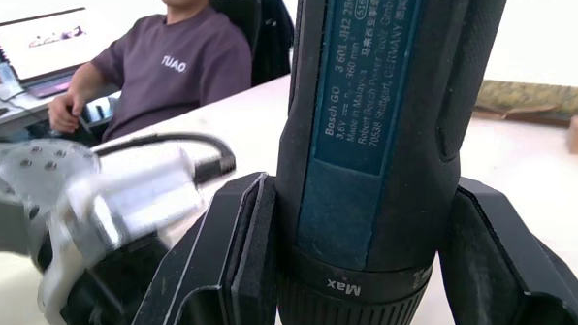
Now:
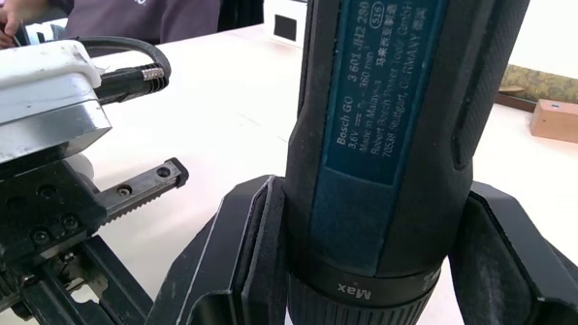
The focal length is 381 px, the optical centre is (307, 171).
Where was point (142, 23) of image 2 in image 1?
[183, 89]
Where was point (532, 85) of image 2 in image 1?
[565, 101]
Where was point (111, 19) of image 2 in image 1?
[156, 88]
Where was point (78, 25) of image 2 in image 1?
[129, 97]
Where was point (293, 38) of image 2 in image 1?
hidden
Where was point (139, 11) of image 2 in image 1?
[180, 78]
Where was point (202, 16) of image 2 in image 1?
[236, 74]
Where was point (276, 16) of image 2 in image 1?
hidden
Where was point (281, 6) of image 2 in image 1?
hidden
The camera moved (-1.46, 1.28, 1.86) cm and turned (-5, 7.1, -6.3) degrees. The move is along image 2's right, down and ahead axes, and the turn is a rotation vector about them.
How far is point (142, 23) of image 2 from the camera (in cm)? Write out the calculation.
Match in image 1: (183, 89)
Lens distortion: small
Corrected for the turn = (183, 89) rotated by (5, -7.1, 6.3) degrees = (137, 31)
Disparity in y = 31 - 23 = 8 px, too small to triangulate
Depth ~ 86.0 cm
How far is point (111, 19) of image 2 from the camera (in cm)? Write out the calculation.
Match in image 1: (156, 88)
Lens distortion: small
Corrected for the turn = (156, 88) rotated by (5, -7.1, 6.3) degrees = (107, 26)
Disparity in y = 26 - 19 = 7 px, too small to triangulate
Depth ~ 88.1 cm
